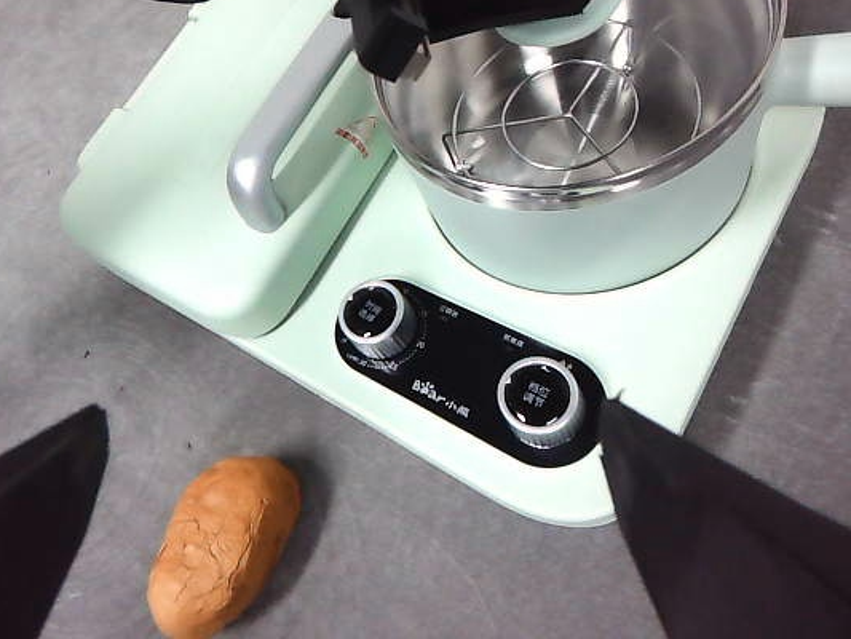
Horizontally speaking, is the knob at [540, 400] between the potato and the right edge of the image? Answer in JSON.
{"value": "yes"}

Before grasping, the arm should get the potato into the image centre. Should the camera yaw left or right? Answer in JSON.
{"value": "left"}

